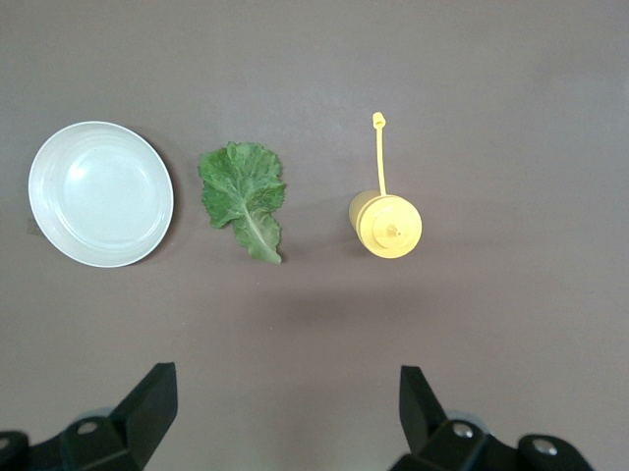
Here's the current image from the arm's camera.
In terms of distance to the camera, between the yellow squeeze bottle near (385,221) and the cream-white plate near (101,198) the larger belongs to the cream-white plate.
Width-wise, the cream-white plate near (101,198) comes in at 200 mm.
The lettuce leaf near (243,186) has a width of 112 mm.
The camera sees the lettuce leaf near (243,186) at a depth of 519 mm.
